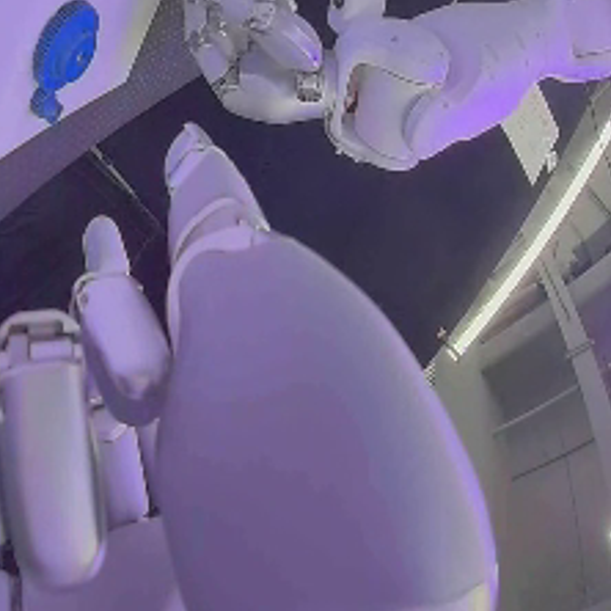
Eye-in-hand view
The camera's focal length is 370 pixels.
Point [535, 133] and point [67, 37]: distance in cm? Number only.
134
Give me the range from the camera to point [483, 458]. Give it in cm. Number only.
238
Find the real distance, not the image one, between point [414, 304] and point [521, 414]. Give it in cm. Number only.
192
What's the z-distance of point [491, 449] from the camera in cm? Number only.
247
